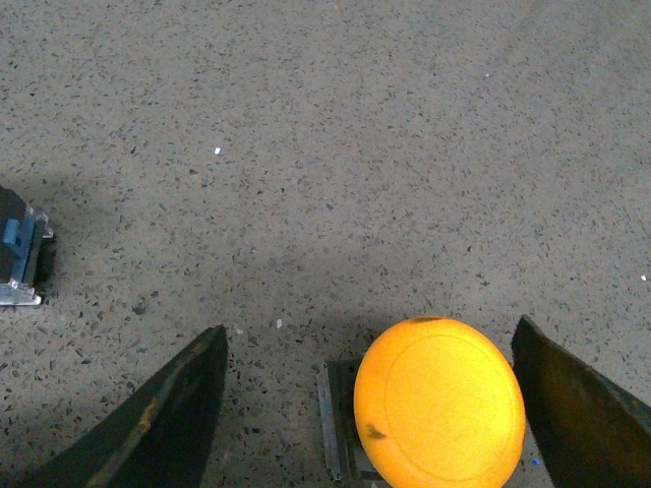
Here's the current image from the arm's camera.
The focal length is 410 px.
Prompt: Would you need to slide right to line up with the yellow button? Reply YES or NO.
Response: YES

